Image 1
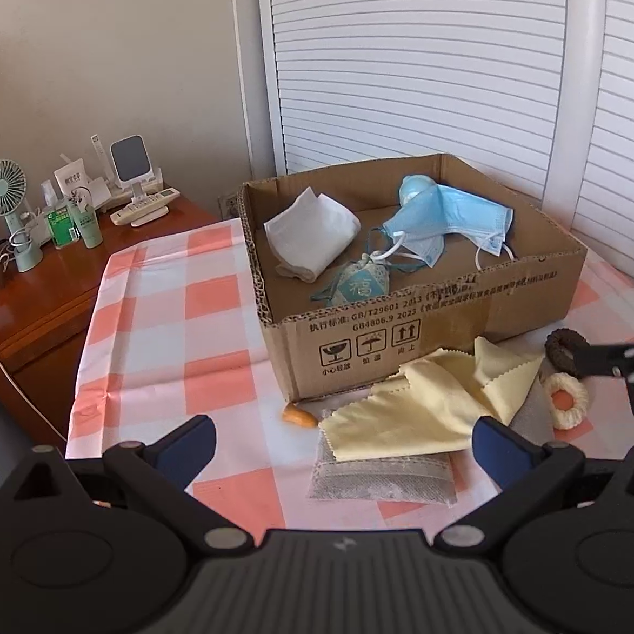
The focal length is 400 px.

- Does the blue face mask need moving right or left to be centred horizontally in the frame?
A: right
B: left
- B
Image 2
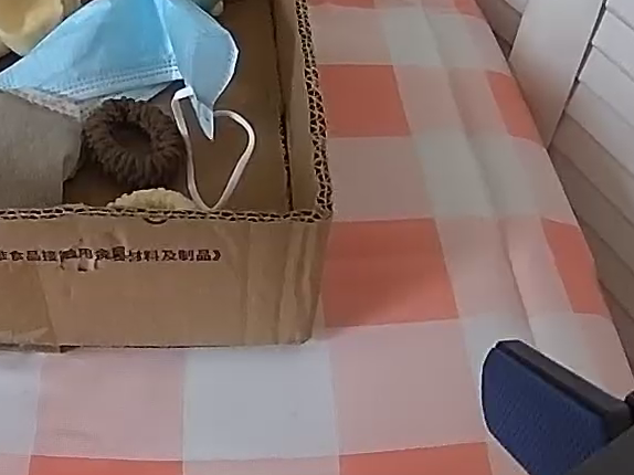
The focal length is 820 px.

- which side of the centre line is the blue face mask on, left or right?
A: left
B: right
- A
